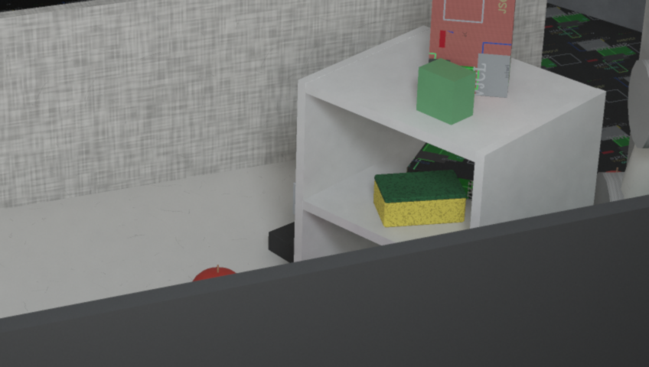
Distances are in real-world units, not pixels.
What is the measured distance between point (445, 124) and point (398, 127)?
54mm

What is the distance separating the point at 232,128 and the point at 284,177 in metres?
0.104

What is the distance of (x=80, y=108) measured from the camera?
8.182 ft

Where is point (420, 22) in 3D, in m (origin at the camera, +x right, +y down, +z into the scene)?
(0.141, -0.236, 2.652)

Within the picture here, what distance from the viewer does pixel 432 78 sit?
2.038 metres

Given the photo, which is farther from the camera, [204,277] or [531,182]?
[204,277]

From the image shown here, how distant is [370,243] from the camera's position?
2.346m

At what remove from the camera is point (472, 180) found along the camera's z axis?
2.201 meters

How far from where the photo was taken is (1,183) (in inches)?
98.29

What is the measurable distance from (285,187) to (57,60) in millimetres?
382

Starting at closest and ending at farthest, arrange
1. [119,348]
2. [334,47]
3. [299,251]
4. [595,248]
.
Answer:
[119,348] < [595,248] < [299,251] < [334,47]

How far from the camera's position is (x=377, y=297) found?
4.892 feet

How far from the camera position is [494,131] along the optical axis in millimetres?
2030

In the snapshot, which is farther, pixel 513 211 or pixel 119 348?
pixel 513 211

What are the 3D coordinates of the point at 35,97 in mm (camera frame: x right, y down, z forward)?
(-393, -117, 2459)

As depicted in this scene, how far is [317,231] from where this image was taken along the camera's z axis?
7.372 ft

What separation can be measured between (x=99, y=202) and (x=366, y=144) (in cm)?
46.8
